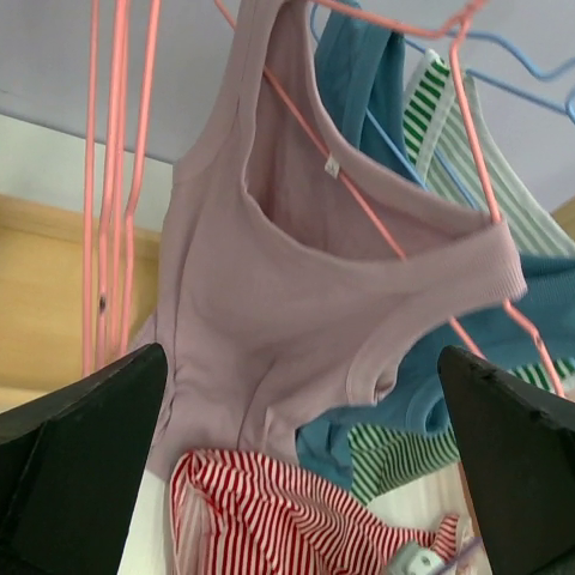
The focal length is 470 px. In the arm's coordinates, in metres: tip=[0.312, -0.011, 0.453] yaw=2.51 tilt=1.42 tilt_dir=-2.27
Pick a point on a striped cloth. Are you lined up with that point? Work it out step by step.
Striped cloth: pixel (253, 514)
Where the gripper would land if lowered vertically: (124, 499)
Gap right in the picture: about 0.129 m
Gap up in the picture: about -0.010 m
Picture right, in the arm's axes = (cos(yaw), sin(yaw)) = (cos(2.51), sin(2.51)) = (-0.807, 0.590)
Picture up, in the arm's axes = (-sin(yaw), cos(yaw)) = (-0.590, -0.807)
Move = gap right * picture right + gap up * picture up = 0.129 * (-0.807, 0.590) + (-0.010) * (-0.590, -0.807) = (-0.098, 0.084) m
Goal = tip + move = (0.312, -0.011) + (-0.098, 0.084) = (0.214, 0.073) m
Length of the move = sqrt((-0.098)^2 + 0.084^2) = 0.129 m
Lined up (within 0.02 m)? 0.129 >= 0.02, so no
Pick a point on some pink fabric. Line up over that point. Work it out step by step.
Pink fabric: pixel (290, 314)
Where the gripper would land if lowered vertically: (124, 499)
Gap right in the picture: about 0.087 m
Gap up in the picture: about 0.138 m
Picture right, in the arm's axes = (cos(yaw), sin(yaw)) = (cos(2.51), sin(2.51)) = (-0.807, 0.590)
Picture up, in the arm's axes = (-sin(yaw), cos(yaw)) = (-0.590, -0.807)
Move = gap right * picture right + gap up * picture up = 0.087 * (-0.807, 0.590) + 0.138 * (-0.590, -0.807) = (-0.152, -0.060) m
Goal = tip + move = (0.312, -0.011) + (-0.152, -0.060) = (0.160, -0.071) m
Length of the move = sqrt((-0.152)^2 + (-0.060)^2) = 0.163 m
Lined up before moving (within 0.02 m)? 0.163 >= 0.02, so no
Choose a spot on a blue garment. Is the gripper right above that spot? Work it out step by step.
Blue garment: pixel (572, 302)
Where the gripper would land if lowered vertically: (124, 499)
Gap right in the picture: about 0.211 m
Gap up in the picture: about 0.092 m
Picture right, in the arm's axes = (cos(yaw), sin(yaw)) = (cos(2.51), sin(2.51)) = (-0.807, 0.590)
Picture up, in the arm's axes = (-sin(yaw), cos(yaw)) = (-0.590, -0.807)
Move = gap right * picture right + gap up * picture up = 0.211 * (-0.807, 0.590) + 0.092 * (-0.590, -0.807) = (-0.225, 0.050) m
Goal = tip + move = (0.312, -0.011) + (-0.225, 0.050) = (0.087, 0.039) m
Length of the move = sqrt((-0.225)^2 + 0.050^2) = 0.230 m
Lined up (within 0.02 m)? 0.230 >= 0.02, so no
